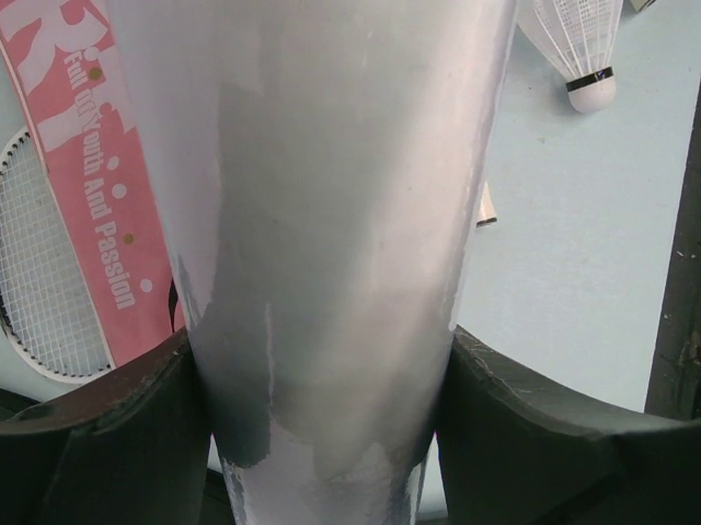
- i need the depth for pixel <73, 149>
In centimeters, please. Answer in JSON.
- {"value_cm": 37.9}
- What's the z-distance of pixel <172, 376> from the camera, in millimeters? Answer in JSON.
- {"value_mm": 94}
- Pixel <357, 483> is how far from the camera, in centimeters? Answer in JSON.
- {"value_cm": 10.8}
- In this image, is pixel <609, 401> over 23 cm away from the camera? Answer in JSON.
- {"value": true}
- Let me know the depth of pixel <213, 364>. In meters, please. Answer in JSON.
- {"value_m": 0.098}
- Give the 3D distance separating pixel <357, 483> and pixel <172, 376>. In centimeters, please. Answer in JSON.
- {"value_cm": 4.9}
